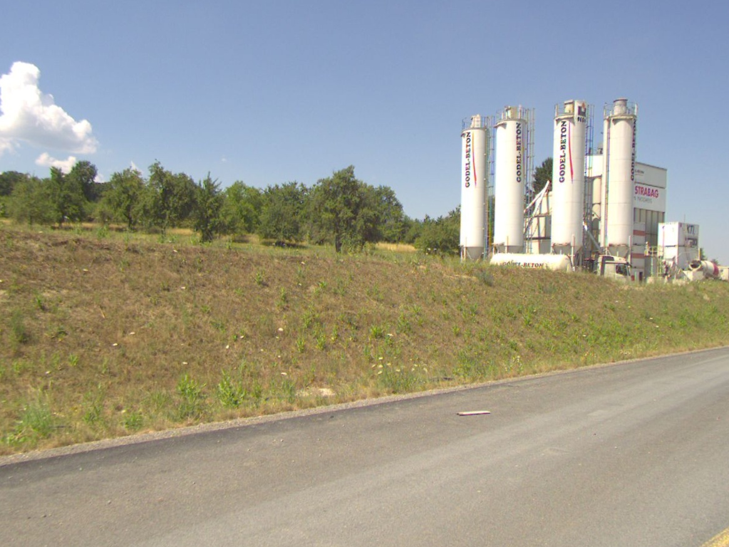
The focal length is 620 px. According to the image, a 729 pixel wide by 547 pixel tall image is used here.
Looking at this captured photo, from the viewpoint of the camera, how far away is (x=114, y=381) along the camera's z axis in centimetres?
950

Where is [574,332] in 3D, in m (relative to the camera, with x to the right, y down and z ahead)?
(6.65, 1.81, 20.27)

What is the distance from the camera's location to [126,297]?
11.8m

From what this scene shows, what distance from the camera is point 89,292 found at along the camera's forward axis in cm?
1142

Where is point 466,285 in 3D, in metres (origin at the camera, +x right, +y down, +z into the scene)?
(3.20, 0.36, 19.93)

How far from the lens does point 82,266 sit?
11921 mm

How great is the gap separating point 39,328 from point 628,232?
194 feet

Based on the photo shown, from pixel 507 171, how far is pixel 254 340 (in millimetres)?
54273

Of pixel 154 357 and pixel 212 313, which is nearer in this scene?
pixel 154 357

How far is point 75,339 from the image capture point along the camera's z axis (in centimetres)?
1013

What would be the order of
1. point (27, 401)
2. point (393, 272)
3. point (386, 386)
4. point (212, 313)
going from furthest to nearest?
point (393, 272)
point (212, 313)
point (386, 386)
point (27, 401)

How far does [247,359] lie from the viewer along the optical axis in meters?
11.2

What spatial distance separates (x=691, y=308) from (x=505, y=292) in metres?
13.6

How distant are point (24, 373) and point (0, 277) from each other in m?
2.66

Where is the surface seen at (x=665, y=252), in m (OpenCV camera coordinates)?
(36.53, -2.40, 78.72)

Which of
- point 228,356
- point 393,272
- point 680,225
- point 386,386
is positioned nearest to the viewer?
point 386,386

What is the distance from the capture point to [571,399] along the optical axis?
9105 millimetres

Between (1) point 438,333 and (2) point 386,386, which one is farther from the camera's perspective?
(1) point 438,333

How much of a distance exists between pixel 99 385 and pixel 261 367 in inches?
146

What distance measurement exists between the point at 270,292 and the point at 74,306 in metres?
4.52

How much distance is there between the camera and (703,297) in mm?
33190

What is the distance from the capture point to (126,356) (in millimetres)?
10232
